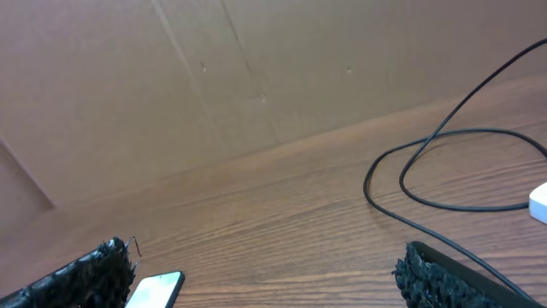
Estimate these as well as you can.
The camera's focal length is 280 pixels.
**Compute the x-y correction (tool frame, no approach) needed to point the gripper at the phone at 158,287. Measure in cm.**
15.5 cm left, then 25.3 cm down

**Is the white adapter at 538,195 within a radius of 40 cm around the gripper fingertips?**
yep

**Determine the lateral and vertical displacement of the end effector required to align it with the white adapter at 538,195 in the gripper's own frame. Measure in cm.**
25.3 cm right, then 7.4 cm down

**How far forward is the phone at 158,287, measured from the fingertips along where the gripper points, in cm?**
19.3 cm

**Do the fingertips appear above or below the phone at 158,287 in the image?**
above

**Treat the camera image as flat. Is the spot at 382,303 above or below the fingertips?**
below

